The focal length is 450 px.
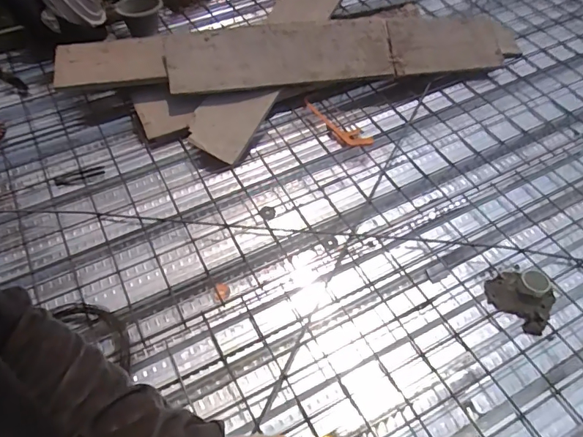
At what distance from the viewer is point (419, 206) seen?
2.06 meters

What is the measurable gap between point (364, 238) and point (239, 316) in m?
0.63

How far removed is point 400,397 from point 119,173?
156.4 centimetres

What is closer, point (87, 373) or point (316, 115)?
point (87, 373)

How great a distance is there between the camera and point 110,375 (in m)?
0.39

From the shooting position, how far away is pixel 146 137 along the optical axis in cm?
228.8

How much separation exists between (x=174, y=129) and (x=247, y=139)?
14.88 inches

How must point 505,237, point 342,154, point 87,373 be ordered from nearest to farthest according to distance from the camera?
point 87,373 → point 505,237 → point 342,154

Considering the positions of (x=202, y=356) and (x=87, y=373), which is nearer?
(x=87, y=373)

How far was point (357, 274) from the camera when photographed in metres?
1.81

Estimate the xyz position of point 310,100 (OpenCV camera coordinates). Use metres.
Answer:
(0.096, -0.630, 2.429)

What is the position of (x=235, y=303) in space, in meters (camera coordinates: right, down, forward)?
(-0.217, 0.325, 1.727)

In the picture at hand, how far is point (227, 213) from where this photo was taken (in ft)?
6.62

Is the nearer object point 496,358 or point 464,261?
point 496,358

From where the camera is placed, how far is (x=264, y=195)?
2058mm

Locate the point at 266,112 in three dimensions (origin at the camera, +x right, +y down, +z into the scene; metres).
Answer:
(-0.131, -0.540, 2.294)

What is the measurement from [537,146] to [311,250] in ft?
4.35

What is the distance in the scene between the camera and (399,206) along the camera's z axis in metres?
2.06

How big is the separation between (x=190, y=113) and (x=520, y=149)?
165.2 cm

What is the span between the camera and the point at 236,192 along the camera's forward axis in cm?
205.1

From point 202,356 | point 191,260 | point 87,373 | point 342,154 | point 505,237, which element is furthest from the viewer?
point 342,154

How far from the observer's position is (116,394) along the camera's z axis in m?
0.38

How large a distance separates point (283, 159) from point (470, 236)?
89.4 centimetres
